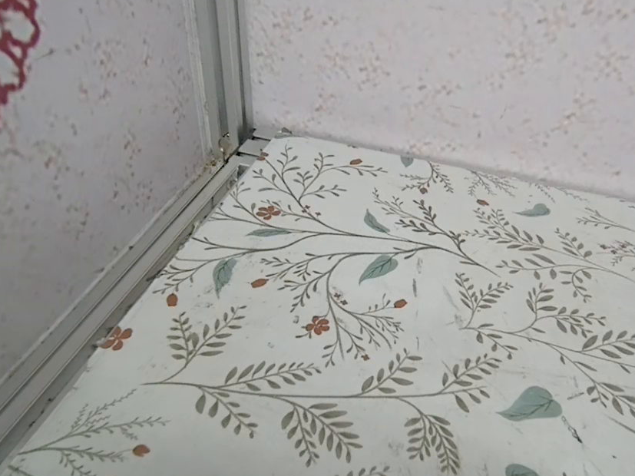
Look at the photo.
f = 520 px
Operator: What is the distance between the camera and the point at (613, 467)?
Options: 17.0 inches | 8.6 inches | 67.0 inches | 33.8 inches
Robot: 8.6 inches
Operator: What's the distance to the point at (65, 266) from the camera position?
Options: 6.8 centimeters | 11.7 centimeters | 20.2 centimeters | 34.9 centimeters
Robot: 34.9 centimeters
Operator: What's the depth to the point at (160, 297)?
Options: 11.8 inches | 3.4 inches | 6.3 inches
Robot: 11.8 inches
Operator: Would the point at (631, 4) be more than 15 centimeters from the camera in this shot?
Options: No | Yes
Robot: Yes
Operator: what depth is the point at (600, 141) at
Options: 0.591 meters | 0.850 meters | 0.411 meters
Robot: 0.411 meters
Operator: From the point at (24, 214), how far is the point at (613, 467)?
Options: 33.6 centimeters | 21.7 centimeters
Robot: 33.6 centimeters
